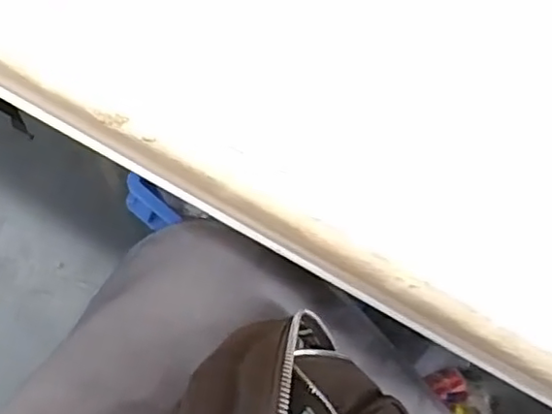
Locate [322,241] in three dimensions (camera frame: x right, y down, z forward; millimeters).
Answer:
(17, 15, 287)

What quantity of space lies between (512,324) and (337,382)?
120mm

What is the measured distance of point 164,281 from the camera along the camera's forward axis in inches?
14.61

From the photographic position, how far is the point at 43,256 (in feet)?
2.84

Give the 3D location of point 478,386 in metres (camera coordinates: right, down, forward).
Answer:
(0.240, 0.227, 0.885)

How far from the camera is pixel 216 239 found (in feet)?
1.28

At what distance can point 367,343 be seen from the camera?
1.588 ft

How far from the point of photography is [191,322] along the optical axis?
0.36m

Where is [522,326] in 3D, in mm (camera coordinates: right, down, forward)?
(95, 49, 291)

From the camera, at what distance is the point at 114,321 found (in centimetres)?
36.4

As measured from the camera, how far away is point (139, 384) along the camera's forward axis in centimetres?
35.0

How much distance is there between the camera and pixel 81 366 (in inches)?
13.94

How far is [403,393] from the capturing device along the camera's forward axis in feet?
1.71
